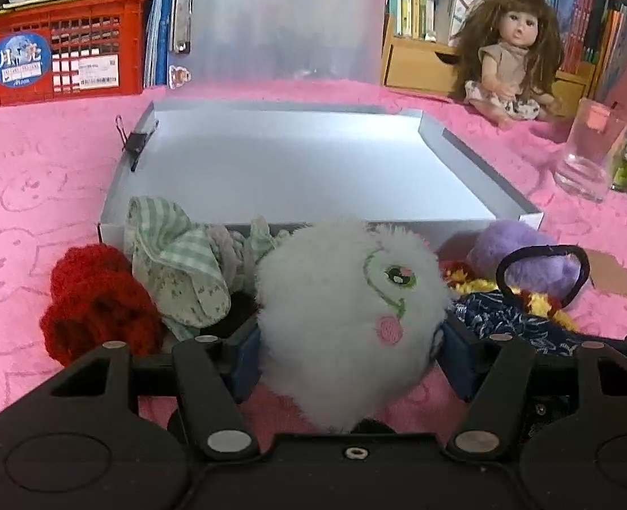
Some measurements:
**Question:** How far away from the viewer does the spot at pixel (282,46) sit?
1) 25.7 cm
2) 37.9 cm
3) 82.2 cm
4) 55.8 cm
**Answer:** 4)

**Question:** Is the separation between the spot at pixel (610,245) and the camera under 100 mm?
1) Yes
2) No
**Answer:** 2)

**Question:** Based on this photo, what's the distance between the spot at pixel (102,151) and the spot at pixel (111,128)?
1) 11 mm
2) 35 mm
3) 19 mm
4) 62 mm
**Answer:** 4)

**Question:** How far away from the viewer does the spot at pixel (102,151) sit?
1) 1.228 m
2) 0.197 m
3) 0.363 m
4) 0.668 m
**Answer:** 3)

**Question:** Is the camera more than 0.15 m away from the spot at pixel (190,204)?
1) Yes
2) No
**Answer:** 1)

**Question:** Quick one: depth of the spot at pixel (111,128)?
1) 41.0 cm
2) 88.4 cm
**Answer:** 1)

